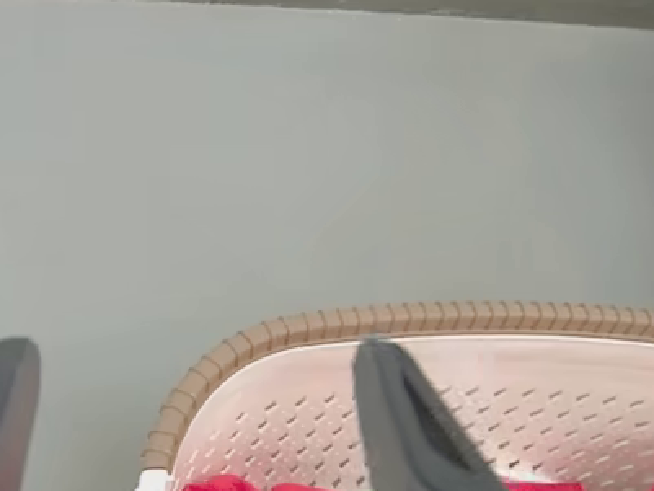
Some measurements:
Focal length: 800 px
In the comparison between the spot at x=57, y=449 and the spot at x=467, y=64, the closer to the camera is the spot at x=57, y=449.
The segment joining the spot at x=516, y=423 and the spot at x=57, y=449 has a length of 21 centimetres.
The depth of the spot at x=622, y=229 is 56 centimetres.
